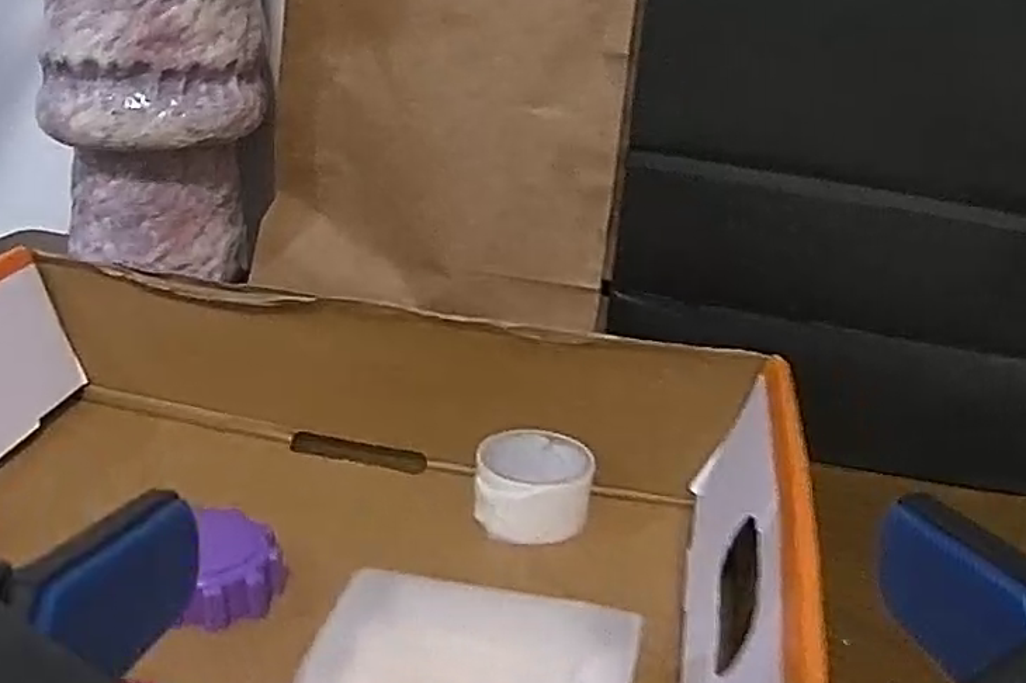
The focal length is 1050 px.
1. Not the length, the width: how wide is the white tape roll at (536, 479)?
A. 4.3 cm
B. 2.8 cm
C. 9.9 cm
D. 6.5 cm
A.
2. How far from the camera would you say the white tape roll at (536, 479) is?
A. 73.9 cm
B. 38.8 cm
B.
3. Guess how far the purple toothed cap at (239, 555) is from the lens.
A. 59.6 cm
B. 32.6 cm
B.
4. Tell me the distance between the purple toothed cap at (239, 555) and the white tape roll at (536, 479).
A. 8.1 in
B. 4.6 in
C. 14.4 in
B.
